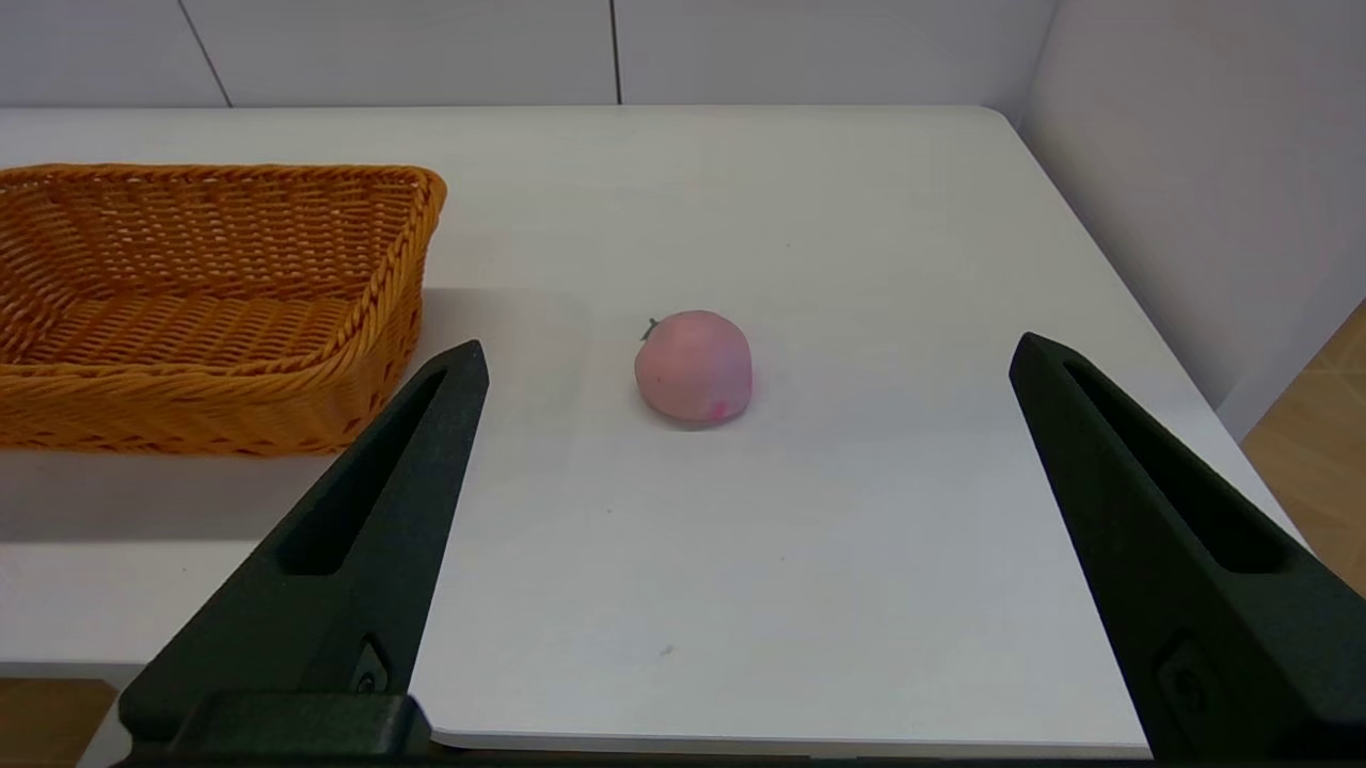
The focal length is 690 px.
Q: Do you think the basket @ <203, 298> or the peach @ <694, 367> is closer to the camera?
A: the peach
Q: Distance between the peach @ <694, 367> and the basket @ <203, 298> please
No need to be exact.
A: roughly 33 cm
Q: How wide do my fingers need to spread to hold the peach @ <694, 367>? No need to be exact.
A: roughly 6 cm
